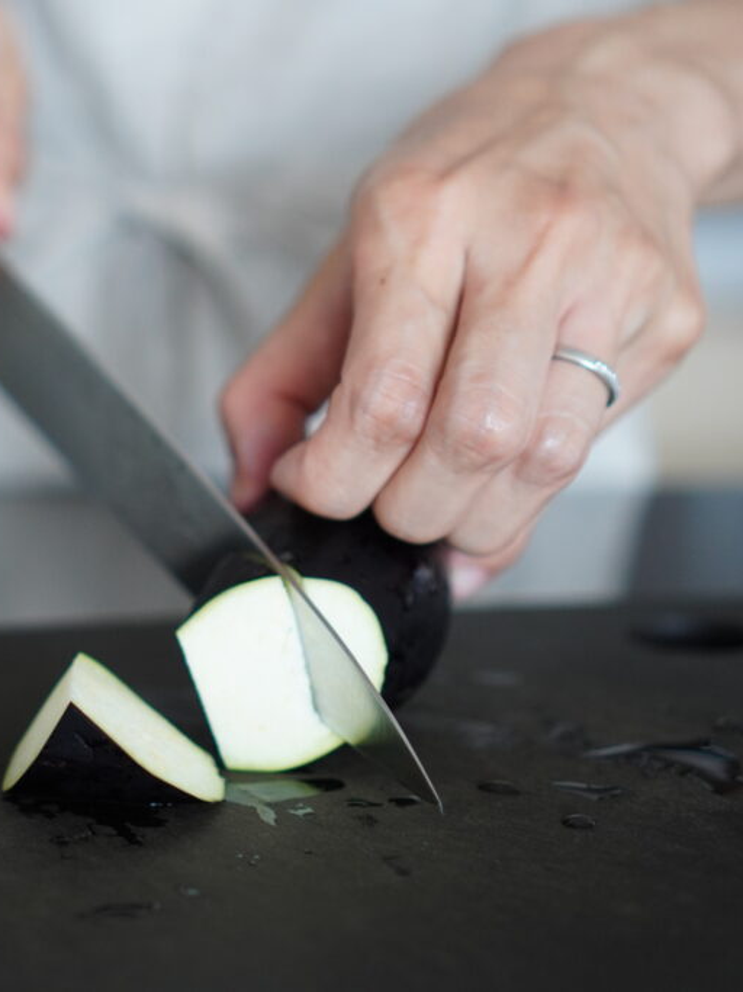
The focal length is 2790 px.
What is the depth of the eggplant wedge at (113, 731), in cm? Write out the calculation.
Edges: (1, 783), (226, 782)
True size ≈ 4.3 cm
Size in pixels = sqrt((226 - 1)^2 + (783 - 782)^2) = 225 px
Distance = focal length * true size / size in pixels = 2790 * 4.3 / 225 = 53.3 cm
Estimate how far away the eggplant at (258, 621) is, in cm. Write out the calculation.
Edges: (274, 494), (274, 772)
True size ≈ 5.5 cm
Size in pixels = 772 - 494 = 278 px
Distance = focal length * true size / size in pixels = 2790 * 5.5 / 278 = 55.2 cm
